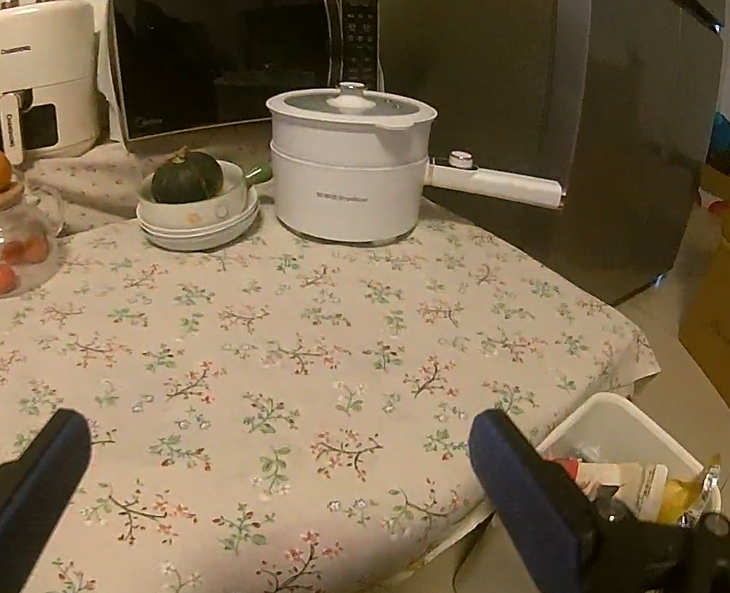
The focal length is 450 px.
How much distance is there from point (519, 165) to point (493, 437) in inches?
29.00

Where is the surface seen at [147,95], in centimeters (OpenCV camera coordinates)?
(-31.1, -30.3, 56.4)

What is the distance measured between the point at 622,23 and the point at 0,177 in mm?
953

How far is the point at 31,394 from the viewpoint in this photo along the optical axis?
12.94 inches

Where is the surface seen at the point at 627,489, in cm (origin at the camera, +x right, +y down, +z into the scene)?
(28.9, 19.9, 39.0)

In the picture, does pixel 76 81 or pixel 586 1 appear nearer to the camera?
pixel 586 1

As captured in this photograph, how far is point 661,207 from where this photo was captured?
0.957 metres

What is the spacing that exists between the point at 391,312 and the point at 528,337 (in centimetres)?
15.6

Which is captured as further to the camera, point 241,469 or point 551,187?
point 551,187

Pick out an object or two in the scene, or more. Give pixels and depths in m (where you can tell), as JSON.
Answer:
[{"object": "glass jar", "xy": [8, 256]}, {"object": "green squash", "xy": [192, 194], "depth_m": 0.540}, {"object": "bin", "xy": [621, 417], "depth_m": 0.471}, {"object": "microwave", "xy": [239, 62], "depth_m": 0.610}, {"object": "floral tablecloth", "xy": [261, 340], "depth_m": 0.439}, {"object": "white electric pot", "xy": [349, 172], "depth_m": 0.538}]

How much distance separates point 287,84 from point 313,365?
488mm

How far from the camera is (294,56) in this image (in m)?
0.650

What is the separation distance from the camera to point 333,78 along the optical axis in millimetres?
703

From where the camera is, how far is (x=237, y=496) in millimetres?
293

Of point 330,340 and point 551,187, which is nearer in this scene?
point 330,340

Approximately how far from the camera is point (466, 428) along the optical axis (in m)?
0.365

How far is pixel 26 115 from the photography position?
20.90 inches

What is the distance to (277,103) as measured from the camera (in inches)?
21.83
